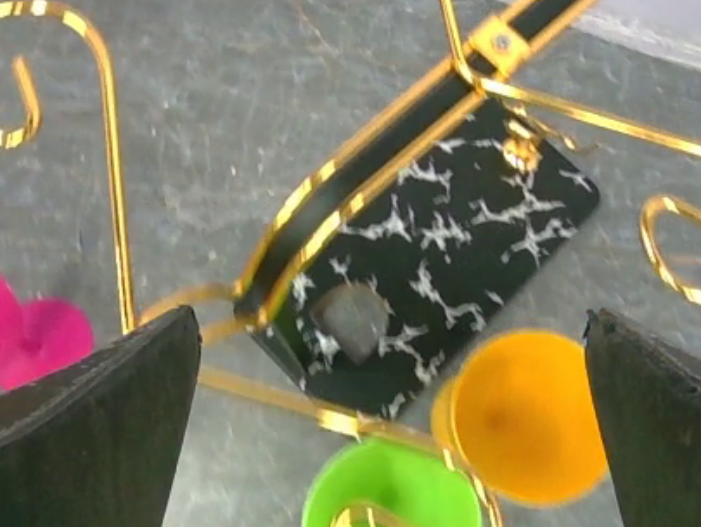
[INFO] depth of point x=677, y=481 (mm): 99
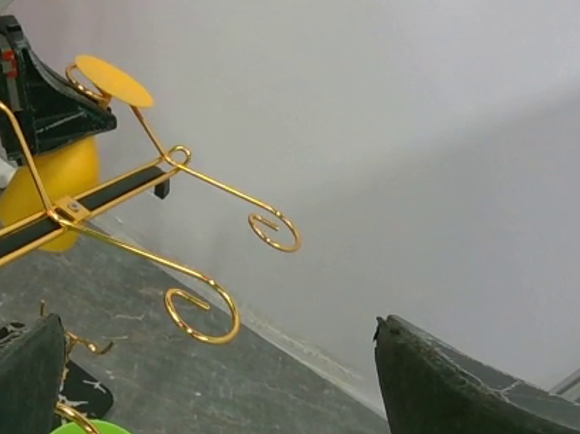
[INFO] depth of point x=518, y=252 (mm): 682
